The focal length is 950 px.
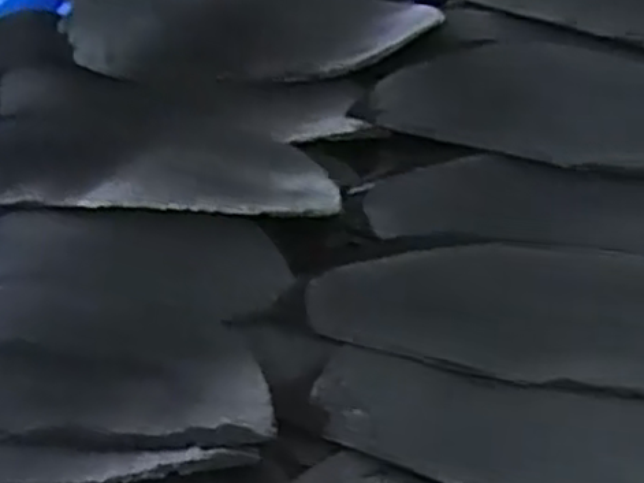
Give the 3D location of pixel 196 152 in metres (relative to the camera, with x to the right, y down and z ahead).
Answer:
(-0.040, -0.029, 0.311)

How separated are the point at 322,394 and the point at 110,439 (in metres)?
0.057

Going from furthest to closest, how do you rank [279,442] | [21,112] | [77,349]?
[21,112] > [77,349] > [279,442]

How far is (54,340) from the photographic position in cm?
27.5

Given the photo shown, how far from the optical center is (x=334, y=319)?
0.879 ft

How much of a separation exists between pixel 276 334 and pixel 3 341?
0.261 ft

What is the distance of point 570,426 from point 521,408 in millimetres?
14

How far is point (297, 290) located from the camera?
10.83 inches

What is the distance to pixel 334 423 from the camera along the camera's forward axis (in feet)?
0.825

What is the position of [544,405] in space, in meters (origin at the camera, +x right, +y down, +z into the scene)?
(0.060, 0.044, 0.250)

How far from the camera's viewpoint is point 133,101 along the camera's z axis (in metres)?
0.330

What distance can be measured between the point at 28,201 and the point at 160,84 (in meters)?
0.063

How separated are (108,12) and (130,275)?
11.6 centimetres

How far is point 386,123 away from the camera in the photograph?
0.311 m

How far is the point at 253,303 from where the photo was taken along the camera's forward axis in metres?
0.275

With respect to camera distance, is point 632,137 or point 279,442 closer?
point 279,442

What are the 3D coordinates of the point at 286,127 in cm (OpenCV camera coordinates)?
(-1.2, -3.7, 31.7)

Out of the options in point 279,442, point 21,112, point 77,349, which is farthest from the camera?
point 21,112

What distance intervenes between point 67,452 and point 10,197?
0.094 metres

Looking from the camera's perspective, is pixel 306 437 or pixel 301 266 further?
pixel 301 266

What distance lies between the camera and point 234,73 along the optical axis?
1.094ft

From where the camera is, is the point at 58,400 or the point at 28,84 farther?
the point at 28,84

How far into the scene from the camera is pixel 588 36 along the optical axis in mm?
320
